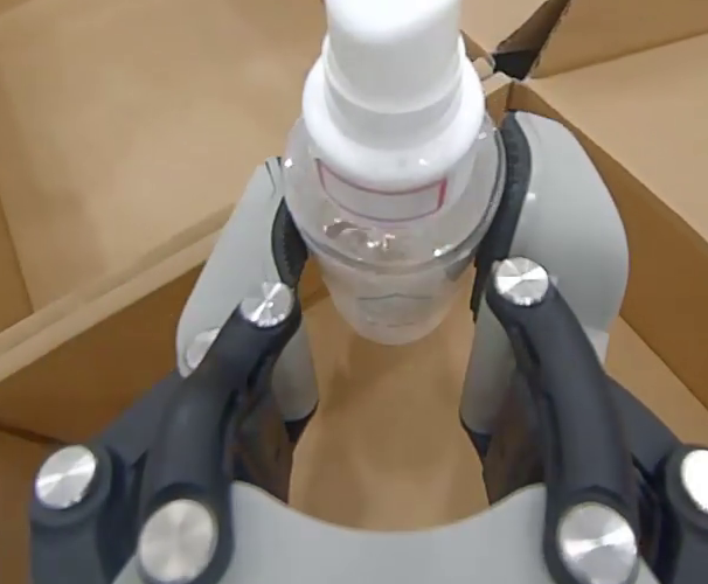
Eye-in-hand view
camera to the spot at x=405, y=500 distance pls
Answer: 21.8 centimeters
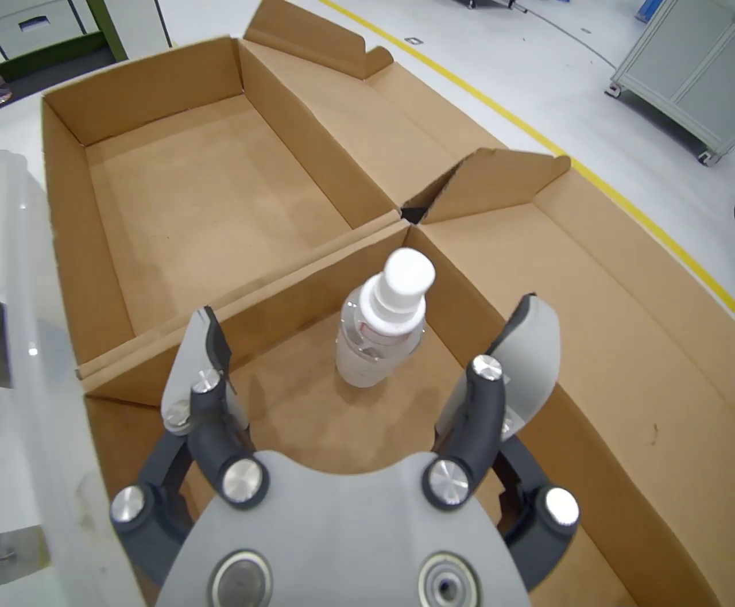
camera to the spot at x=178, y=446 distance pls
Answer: 7.9 centimeters
